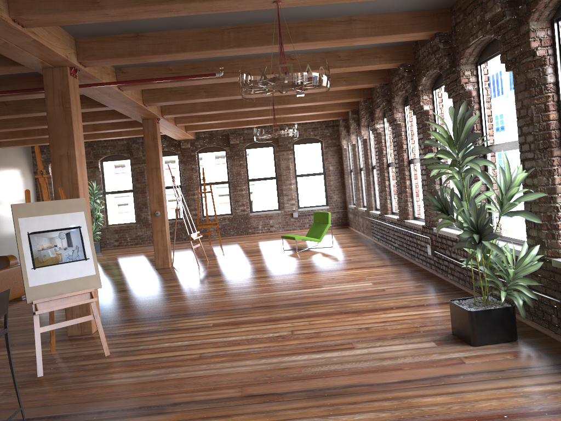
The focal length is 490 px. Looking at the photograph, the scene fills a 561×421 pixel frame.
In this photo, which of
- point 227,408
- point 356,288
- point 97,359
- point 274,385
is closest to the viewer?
point 227,408

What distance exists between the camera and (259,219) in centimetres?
1485

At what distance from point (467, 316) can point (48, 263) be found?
3.87m

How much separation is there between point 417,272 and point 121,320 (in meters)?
4.29

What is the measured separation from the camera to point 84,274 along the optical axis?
15.8ft

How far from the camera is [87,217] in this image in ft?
16.5

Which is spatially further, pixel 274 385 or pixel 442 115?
pixel 442 115

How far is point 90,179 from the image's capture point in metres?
14.7

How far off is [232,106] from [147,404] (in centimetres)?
720

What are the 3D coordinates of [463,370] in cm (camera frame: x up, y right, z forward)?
(-138, 138, 366)

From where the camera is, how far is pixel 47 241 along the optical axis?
4.71 meters

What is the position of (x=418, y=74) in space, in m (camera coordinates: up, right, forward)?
(1.63, 1.99, 7.01)

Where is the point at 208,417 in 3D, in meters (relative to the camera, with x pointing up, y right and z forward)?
(-1.55, -0.49, 3.27)

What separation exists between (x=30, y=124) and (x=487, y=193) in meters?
8.92

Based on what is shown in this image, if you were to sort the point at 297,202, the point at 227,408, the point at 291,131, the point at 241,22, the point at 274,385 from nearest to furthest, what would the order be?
the point at 227,408
the point at 274,385
the point at 241,22
the point at 291,131
the point at 297,202

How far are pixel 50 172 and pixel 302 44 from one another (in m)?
11.6

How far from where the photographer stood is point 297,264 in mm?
9008

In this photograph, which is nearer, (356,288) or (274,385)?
(274,385)

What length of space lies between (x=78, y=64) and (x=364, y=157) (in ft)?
24.3

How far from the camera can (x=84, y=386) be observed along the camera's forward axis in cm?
403

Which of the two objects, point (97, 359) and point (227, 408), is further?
point (97, 359)

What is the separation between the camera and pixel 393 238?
372 inches

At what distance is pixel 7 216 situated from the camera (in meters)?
12.9
